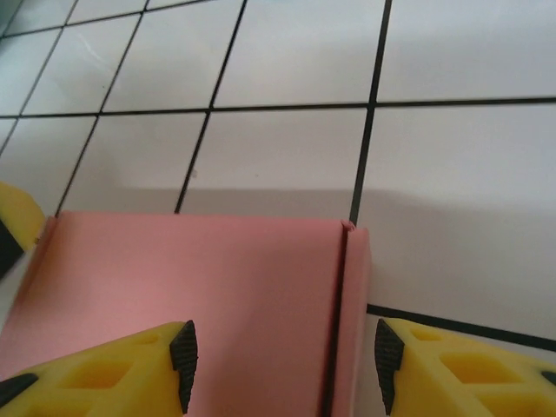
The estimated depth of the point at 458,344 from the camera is 2.9 inches.
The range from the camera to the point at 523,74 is 6.0 inches.
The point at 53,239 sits 6.2 inches from the camera.
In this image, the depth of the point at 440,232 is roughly 5.6 inches.
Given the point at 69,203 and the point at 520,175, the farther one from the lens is the point at 69,203.
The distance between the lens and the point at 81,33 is 12.1 inches.
